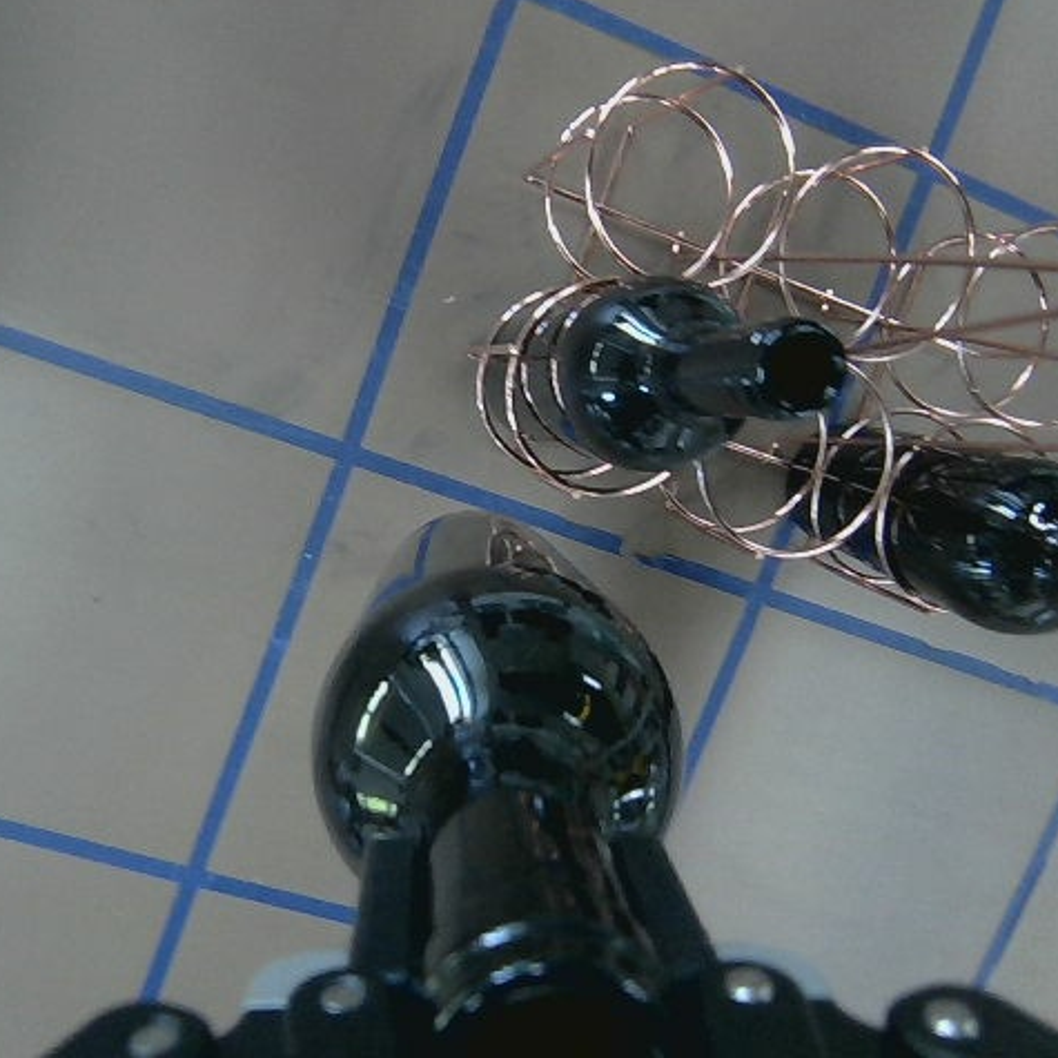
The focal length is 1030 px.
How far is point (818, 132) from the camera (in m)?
0.523
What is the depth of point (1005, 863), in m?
0.617
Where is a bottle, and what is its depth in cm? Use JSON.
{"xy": [662, 373], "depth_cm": 33.6}
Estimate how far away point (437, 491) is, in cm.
52.6
